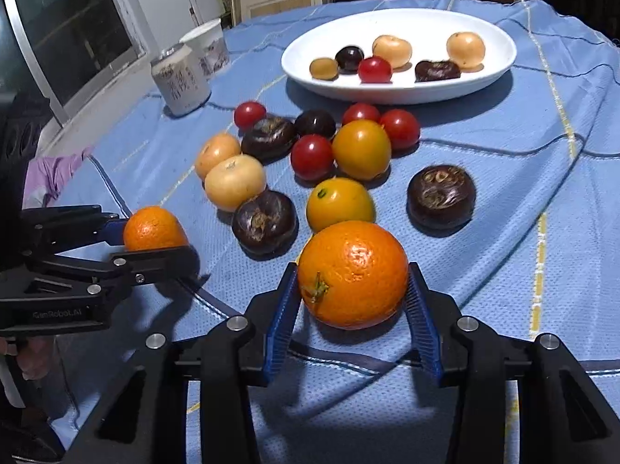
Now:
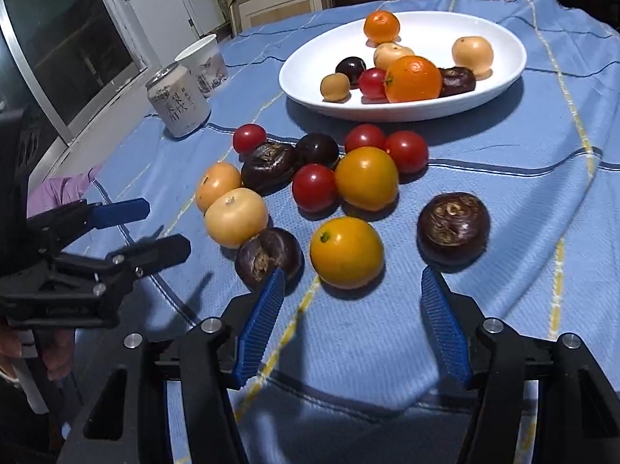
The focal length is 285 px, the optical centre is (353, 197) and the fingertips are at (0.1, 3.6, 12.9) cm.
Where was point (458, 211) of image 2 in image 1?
[446, 178]
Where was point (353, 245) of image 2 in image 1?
[348, 202]
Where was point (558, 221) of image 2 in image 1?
[541, 196]
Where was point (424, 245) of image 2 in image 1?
[414, 208]
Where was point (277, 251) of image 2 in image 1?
[274, 210]
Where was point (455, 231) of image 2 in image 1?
[443, 195]
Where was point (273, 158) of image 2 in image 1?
[273, 131]
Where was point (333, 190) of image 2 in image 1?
[330, 160]
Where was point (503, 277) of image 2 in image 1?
[487, 243]
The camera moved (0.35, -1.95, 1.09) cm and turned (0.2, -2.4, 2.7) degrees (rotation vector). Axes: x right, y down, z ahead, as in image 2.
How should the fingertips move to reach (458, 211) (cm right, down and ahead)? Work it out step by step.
In image 1: (446, 178)
Lens distortion: small
Corrected for the turn = (446, 178) rotated by (-0.2, 2.4, -2.7) degrees = (458, 174)
Disparity in y = 174 - 211 = -37 px
Pixels from centre = 174 - 197 = -23 px
Depth = (focal length * move down - pixels from centre * move ahead) / disparity = (285 * (-1.95) - (-23) * 1.09) / (-37) = (-555.75 - (-25.07)) / (-37) = -530.68 / (-37) = 14.3 cm
Right of the camera ~ 5.5 cm
Down from the camera ~ 0.7 cm
From the fingertips = (right, down, depth) - fingertips = (5.5, 0.7, 14.3) - (0.1, 3.6, 12.9) = (5.4, -2.9, 1.4) cm
Would closing now pinch that exact spot? no
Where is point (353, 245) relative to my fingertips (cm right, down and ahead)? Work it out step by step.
In image 1: (348, 202)
Lens distortion: small
Corrected for the turn = (348, 202) rotated by (-0.2, 2.4, -2.7) degrees = (360, 203)
Disparity in y = 203 - 245 = -42 px
Pixels from centre = 203 - 197 = 6 px
Depth = (focal length * move down - pixels from centre * move ahead) / disparity = (285 * (-1.95) - 6 * 1.09) / (-42) = (-555.75 - 6.54) / (-42) = -562.29 / (-42) = 13.4 cm
Right of the camera = (x - centre x) * depth / focal length = (353 - 353) * 13.4 / 285 = 0.0 cm
Down from the camera = (y - centre y) * depth / focal length = (245 - 197) * 13.4 / 285 = 2.3 cm
From the fingertips = (right, down, depth) - fingertips = (0.0, 2.3, 13.4) - (0.1, 3.6, 12.9) = (-0.1, -1.3, 0.5) cm
Would closing now pinch that exact spot? maybe
